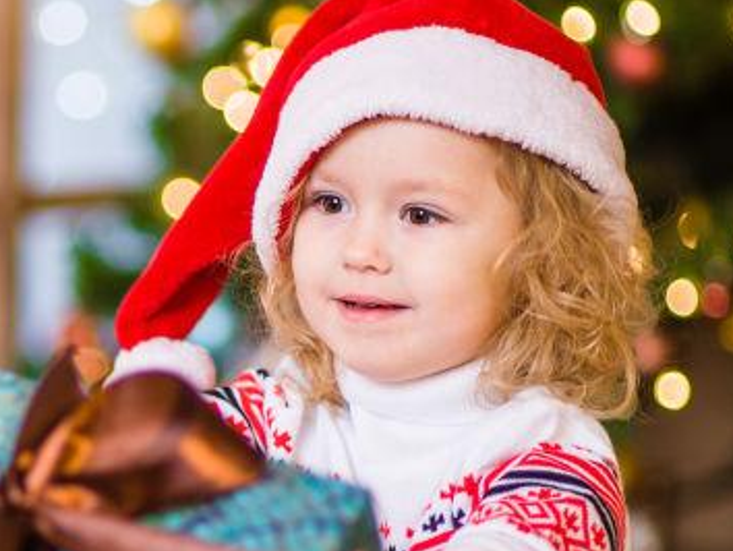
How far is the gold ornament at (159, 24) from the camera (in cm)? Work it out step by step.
Opposite edges: (167, 0), (167, 58)
True span ≈ 9.7 cm
Apparent span = 58 - 0 = 58 px
Focal length ≈ 2230 px
Distance = focal length × true span / apparent span = 2230 × 9.7 / 58 = 372.9 cm
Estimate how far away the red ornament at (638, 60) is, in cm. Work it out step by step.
Opposite edges: (606, 60), (663, 60)
True span ≈ 7.6 cm
Apparent span = 663 - 606 = 57 px
Distance = focal length × true span / apparent span = 2230 × 7.6 / 57 = 297.3 cm
